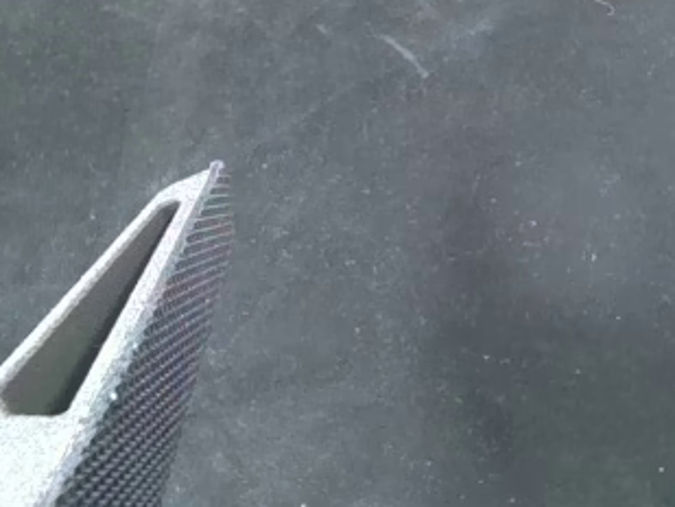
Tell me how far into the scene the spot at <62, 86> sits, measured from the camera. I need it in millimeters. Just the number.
240

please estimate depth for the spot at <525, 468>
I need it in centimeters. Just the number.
18.2

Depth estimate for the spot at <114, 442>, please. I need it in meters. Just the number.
0.090

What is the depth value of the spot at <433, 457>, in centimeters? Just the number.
18.6

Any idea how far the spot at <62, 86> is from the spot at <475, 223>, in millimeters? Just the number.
140

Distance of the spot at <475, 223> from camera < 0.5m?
Yep

